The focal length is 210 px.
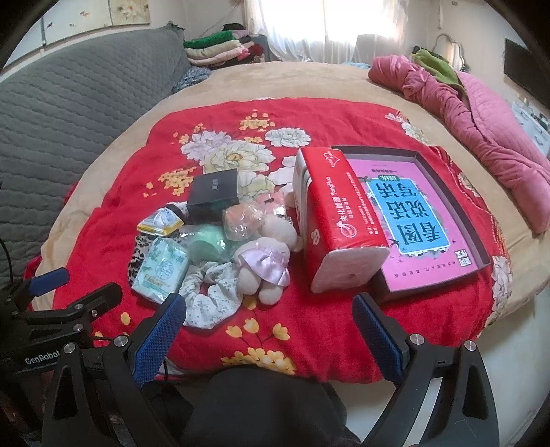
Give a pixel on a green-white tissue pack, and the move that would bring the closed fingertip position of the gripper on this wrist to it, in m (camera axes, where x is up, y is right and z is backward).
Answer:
(161, 270), offset (-0.005, -0.132, -0.098)

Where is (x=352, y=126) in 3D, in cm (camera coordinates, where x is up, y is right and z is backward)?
(29.6, 22.1, -49.4)

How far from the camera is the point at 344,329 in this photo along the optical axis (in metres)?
0.21

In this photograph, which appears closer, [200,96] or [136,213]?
[136,213]

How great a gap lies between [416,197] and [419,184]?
0.05 m

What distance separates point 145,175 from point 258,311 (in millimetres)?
401

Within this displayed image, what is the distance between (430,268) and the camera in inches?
9.35

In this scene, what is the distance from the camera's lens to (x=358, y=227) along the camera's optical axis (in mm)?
193

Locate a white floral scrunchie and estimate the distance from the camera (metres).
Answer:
(213, 292), 0.220 metres

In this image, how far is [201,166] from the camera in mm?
415

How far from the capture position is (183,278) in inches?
9.39

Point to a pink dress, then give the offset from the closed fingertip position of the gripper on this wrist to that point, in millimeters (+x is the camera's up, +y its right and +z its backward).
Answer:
[264,264], offset (6, -7, -86)

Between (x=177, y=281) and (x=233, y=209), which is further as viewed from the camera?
(x=233, y=209)

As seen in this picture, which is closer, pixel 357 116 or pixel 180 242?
pixel 180 242

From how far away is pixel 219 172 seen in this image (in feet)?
1.03

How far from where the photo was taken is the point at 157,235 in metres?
0.26

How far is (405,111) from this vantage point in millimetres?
615

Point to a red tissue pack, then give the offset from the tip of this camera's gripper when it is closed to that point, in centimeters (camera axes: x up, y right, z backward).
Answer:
(337, 220), offset (5.1, 6.3, -7.0)

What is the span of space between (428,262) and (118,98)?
1.19 metres

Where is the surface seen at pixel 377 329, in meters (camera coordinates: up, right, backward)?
(-0.042, 0.048, -0.080)

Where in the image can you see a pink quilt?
(481, 113)

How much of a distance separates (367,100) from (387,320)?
0.89m

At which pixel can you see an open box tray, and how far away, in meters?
(443, 203), 0.310 meters
